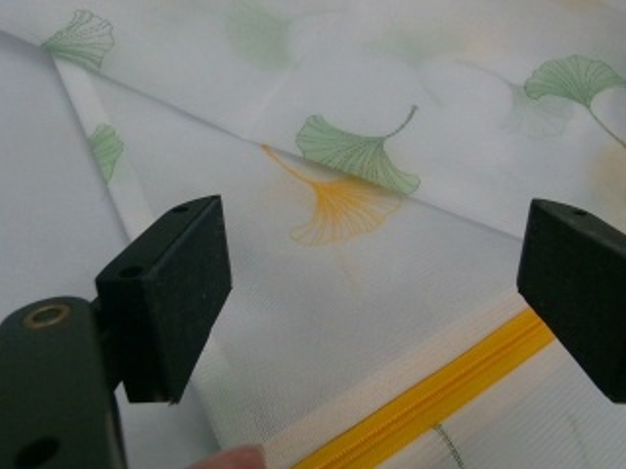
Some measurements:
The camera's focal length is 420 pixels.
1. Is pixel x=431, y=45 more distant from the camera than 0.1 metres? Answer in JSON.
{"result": true}
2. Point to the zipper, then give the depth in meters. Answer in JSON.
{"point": [441, 389], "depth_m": 0.12}
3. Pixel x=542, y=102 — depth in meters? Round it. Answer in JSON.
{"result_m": 0.19}
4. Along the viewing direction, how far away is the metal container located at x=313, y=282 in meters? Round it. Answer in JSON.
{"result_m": null}
